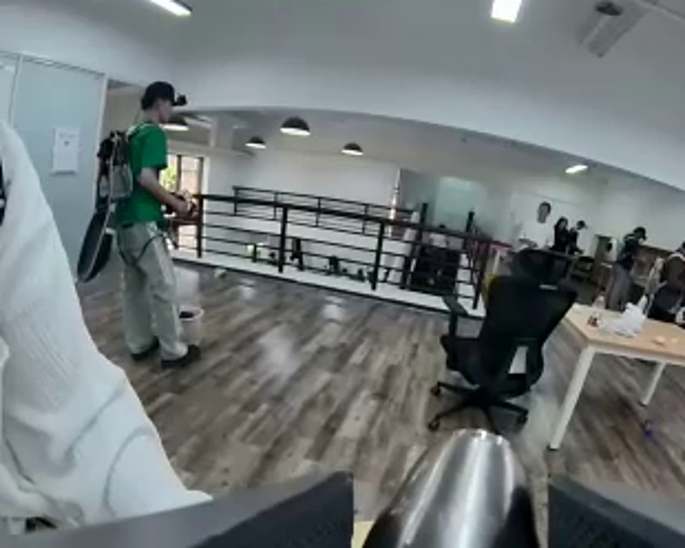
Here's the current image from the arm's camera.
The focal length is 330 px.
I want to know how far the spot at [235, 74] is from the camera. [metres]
4.07 m.
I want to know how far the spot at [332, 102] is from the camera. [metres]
3.79 m.
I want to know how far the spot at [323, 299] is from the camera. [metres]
3.94 m.
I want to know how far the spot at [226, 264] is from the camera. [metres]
4.83 m.
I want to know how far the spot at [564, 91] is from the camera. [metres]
2.96 m.
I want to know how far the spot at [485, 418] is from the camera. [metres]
1.81 m.
